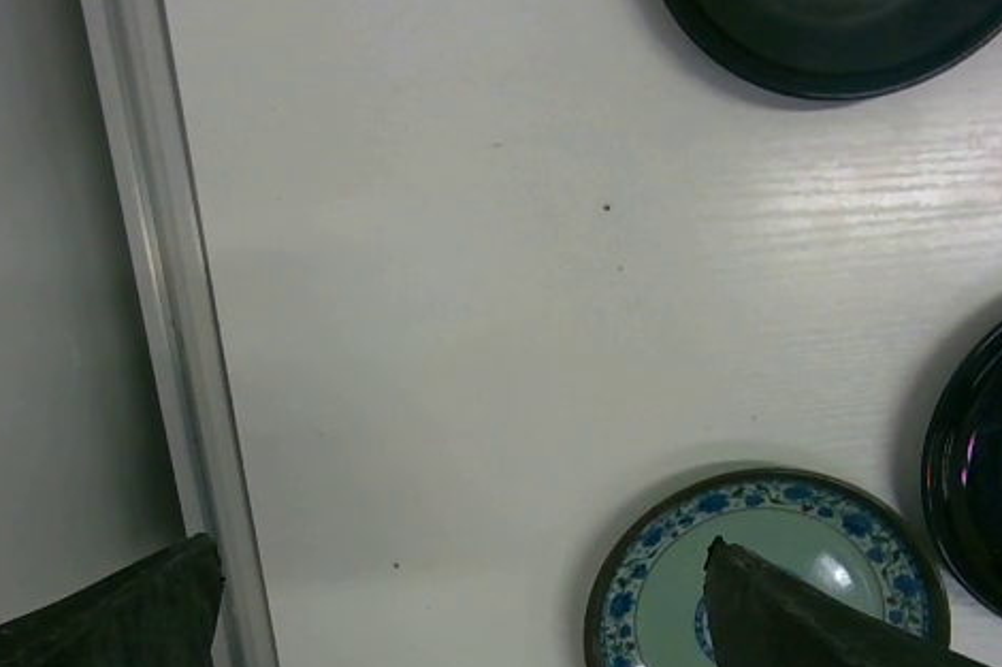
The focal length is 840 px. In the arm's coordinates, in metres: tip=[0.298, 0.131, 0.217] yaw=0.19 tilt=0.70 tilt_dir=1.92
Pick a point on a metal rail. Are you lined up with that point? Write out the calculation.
Metal rail: at (192, 414)
Going straight down, the gripper lands at: (546, 409)
Offset right in the image ≈ -0.175 m
Offset up in the image ≈ -0.007 m
Image right, in the arm's axes = (cos(yaw), sin(yaw)) = (cos(0.19), sin(0.19)) = (0.982, 0.189)
Image up, in the arm's axes = (-sin(yaw), cos(yaw)) = (-0.189, 0.982)
Move = offset right * image right + offset up * image up = -0.175 * (0.982, 0.189) + (-0.007) * (-0.189, 0.982) = (-0.171, -0.040) m
Goal = tip + move = (0.298, 0.131) + (-0.171, -0.040) = (0.127, 0.091) m
Distance to move = sqrt((-0.171)^2 + (-0.040)^2) = 0.176 m
Lined up (within 0.02 m)? 0.176 >= 0.02, so no
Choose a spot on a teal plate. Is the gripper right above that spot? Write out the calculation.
Teal plate: at (676, 610)
Going straight down, the gripper lands at: (546, 409)
Offset right in the image ≈ 0.056 m
Offset up in the image ≈ -0.088 m
Image right, in the arm's axes = (cos(yaw), sin(yaw)) = (cos(0.19), sin(0.19)) = (0.982, 0.189)
Image up, in the arm's axes = (-sin(yaw), cos(yaw)) = (-0.189, 0.982)
Move = offset right * image right + offset up * image up = 0.056 * (0.982, 0.189) + (-0.088) * (-0.189, 0.982) = (0.072, -0.076) m
Goal = tip + move = (0.298, 0.131) + (0.072, -0.076) = (0.370, 0.055) m
Distance to move = sqrt(0.072^2 + (-0.076)^2) = 0.105 m
Lined up (within 0.02 m)? 0.105 >= 0.02, so no
